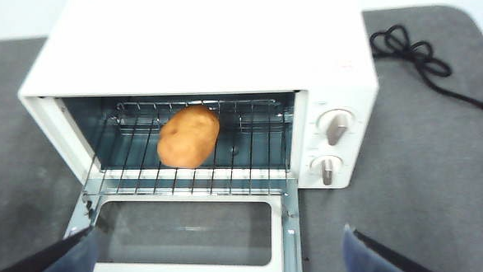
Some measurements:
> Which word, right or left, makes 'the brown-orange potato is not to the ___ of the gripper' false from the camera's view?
left
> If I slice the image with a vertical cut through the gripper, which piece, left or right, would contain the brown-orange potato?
left
